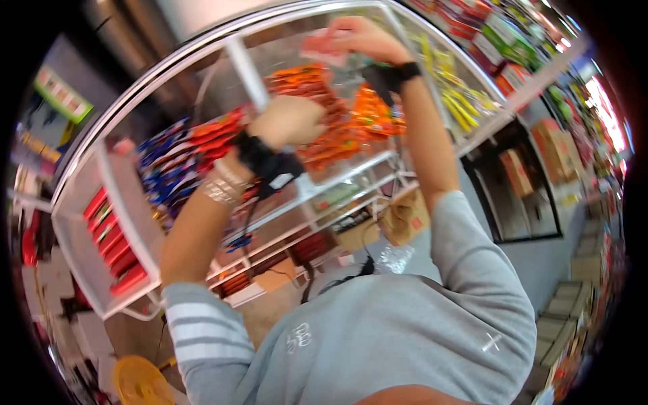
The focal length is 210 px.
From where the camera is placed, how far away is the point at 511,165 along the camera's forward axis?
0.952m

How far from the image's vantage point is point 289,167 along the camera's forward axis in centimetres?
25.3

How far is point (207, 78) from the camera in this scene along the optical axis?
304mm

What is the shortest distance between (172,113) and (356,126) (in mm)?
412

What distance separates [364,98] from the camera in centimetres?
40.5

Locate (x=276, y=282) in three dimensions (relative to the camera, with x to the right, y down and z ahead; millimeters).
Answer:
(-271, 436, 1159)

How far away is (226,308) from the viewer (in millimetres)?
245

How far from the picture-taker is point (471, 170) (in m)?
1.377

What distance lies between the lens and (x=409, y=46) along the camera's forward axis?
0.918 ft

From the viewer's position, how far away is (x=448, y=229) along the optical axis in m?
0.246

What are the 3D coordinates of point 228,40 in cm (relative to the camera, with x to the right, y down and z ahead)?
(-14.2, -25.4, 21.2)

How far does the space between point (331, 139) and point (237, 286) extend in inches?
35.06

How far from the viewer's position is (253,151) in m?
0.208

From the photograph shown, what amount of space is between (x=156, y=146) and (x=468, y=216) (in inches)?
21.95

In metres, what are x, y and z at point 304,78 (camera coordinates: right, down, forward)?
(-0.034, -0.246, 0.336)
